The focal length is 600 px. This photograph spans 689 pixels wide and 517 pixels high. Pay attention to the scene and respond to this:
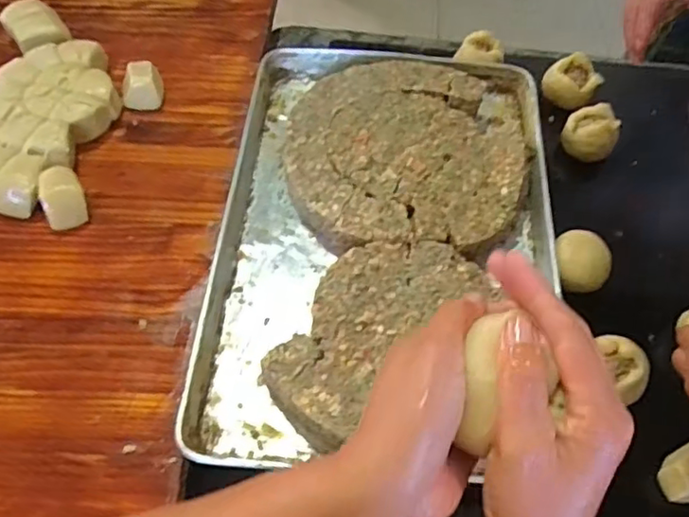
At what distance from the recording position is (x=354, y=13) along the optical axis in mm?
2058

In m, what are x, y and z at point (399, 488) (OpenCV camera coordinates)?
(0.024, 0.099, 0.260)

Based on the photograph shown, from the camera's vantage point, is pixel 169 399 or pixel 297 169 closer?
pixel 169 399

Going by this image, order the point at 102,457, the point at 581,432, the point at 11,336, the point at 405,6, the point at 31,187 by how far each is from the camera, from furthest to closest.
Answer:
1. the point at 405,6
2. the point at 31,187
3. the point at 11,336
4. the point at 102,457
5. the point at 581,432

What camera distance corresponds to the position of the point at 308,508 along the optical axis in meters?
0.26

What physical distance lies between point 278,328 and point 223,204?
0.558 ft

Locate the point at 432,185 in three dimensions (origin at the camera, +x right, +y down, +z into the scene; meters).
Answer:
(0.112, -0.093, 0.761)

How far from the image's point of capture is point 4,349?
65.7 centimetres

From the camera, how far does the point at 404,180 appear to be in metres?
0.76

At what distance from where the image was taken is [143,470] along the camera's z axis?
23.60 inches

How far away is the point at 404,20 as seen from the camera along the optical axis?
213.5 centimetres

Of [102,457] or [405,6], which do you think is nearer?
[102,457]

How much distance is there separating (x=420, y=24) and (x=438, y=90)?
143.8cm

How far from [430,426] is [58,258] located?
591 millimetres

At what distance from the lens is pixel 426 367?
0.28 metres

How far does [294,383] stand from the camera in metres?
0.61

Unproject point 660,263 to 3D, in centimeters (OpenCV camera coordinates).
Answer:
(41.5, 0.7, 77.5)

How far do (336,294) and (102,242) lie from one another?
0.29 meters

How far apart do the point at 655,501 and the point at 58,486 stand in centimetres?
58.7

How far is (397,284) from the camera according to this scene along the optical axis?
0.69 meters

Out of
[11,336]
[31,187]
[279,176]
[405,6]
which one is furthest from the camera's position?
[405,6]

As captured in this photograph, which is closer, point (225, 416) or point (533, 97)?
point (225, 416)

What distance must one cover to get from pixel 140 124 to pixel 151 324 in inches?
11.92
